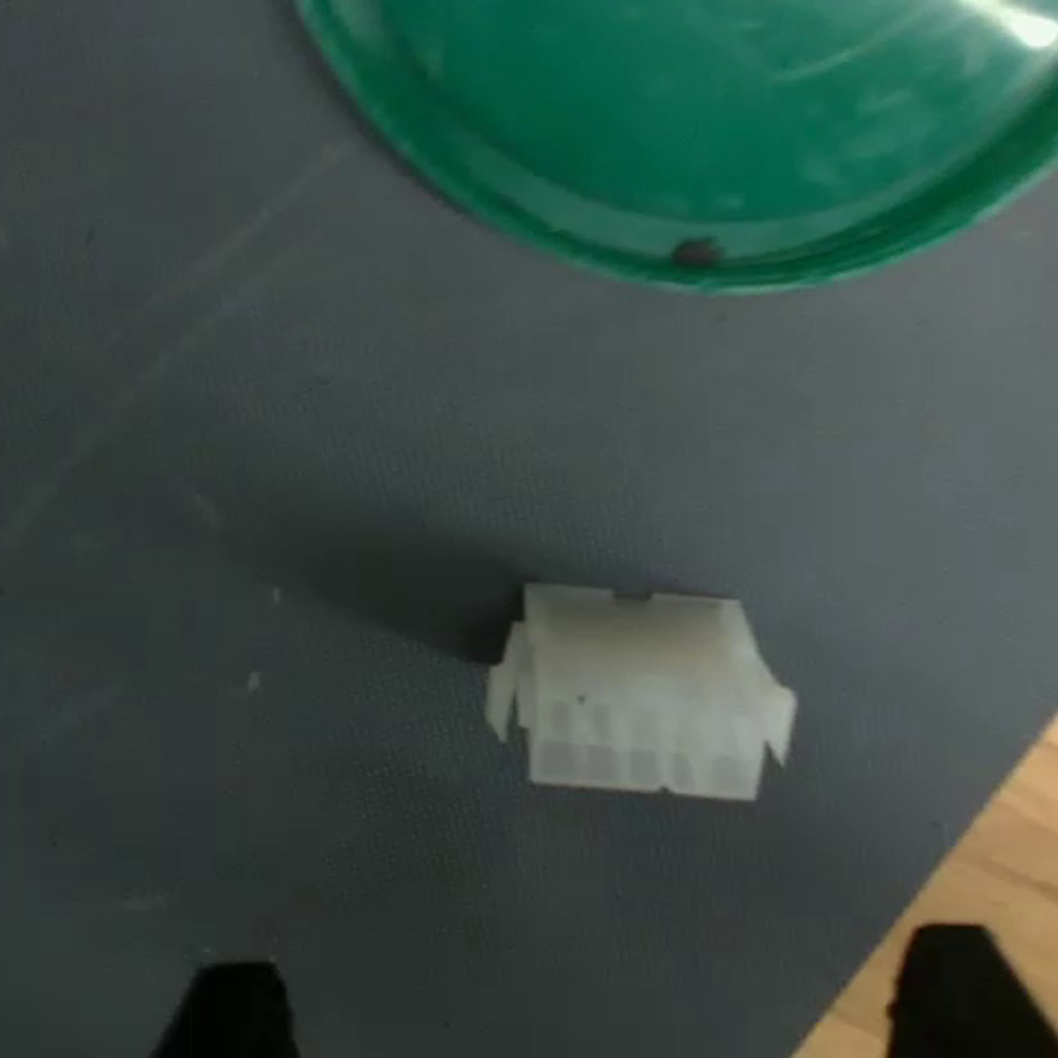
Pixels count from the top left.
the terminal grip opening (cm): 3.1
